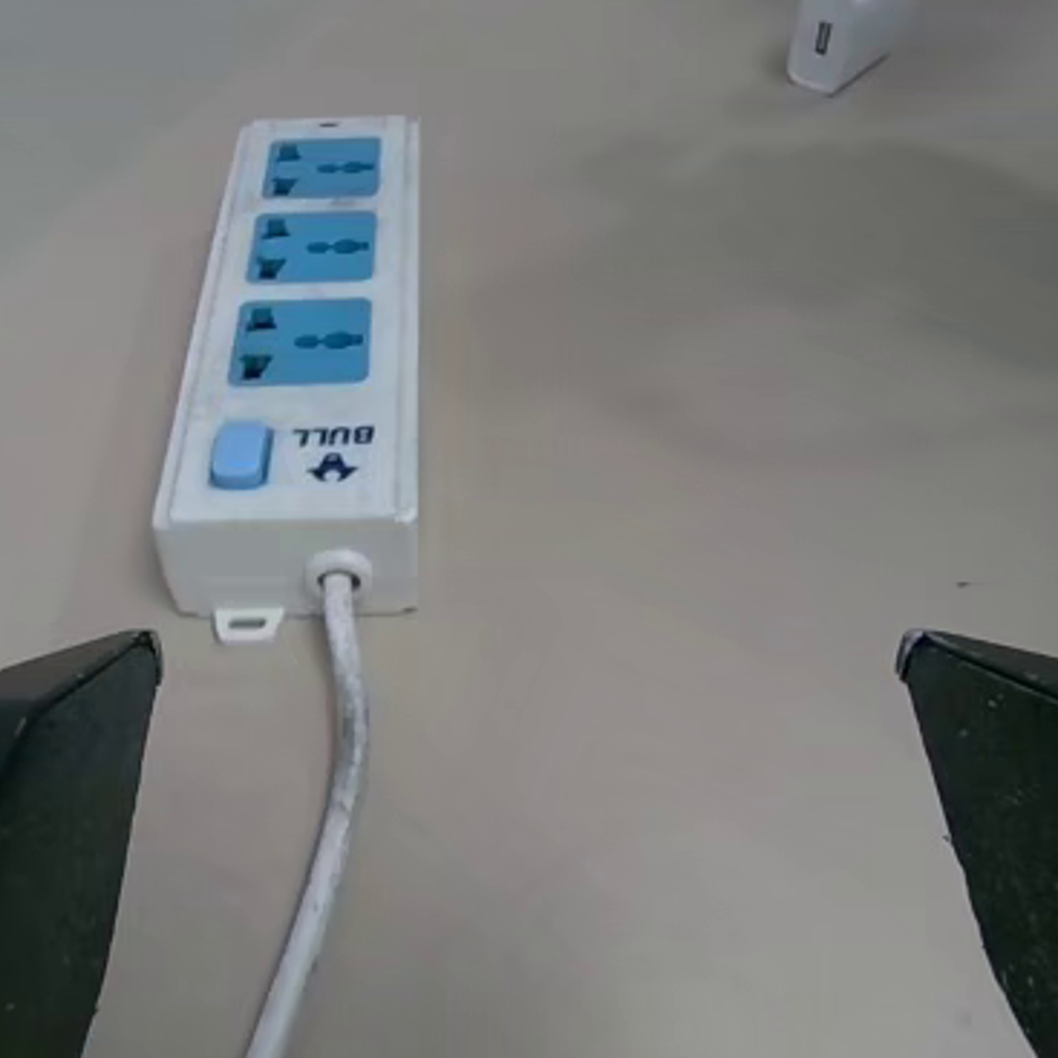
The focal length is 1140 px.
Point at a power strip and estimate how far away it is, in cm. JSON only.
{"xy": [286, 491], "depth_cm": 23.6}
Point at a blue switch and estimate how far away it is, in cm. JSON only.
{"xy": [240, 448], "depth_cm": 24.1}
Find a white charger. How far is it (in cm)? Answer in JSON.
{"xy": [857, 12], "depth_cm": 38.0}
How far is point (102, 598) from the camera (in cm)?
26.3
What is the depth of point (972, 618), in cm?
25.1
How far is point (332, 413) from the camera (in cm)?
25.2
